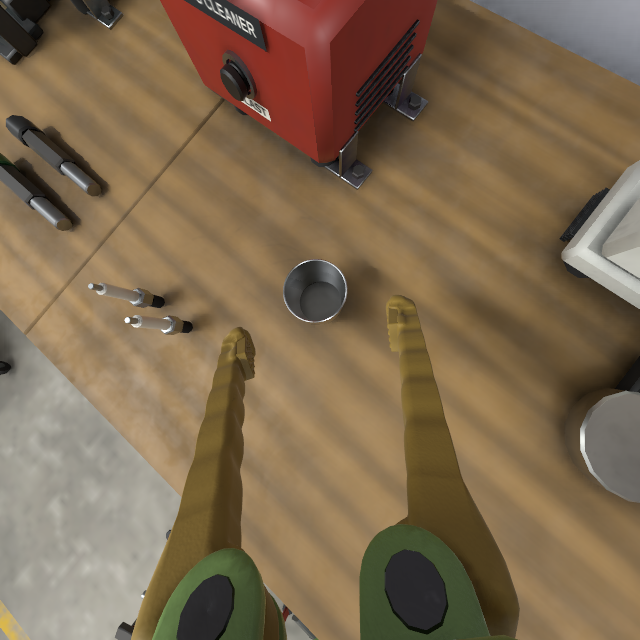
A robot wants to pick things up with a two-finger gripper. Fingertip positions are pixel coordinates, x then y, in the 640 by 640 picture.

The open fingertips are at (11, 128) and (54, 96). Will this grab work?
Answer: No

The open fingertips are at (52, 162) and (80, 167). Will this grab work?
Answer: No

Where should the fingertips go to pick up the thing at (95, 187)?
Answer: [[51, 174], [73, 148]]

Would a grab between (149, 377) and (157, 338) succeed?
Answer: No

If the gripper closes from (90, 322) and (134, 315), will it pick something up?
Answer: No

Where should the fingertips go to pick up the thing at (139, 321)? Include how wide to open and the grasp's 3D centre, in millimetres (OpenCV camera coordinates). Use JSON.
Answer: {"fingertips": [[153, 352], [160, 295]], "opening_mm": 58, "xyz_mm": [-163, 4, 239]}

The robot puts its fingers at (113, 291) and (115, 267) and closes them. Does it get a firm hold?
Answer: No

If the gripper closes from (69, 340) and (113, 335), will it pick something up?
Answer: No

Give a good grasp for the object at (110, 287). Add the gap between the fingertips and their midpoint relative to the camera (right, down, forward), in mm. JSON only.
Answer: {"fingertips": [[107, 302], [138, 287]], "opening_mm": 37, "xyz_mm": [-203, -26, 246]}

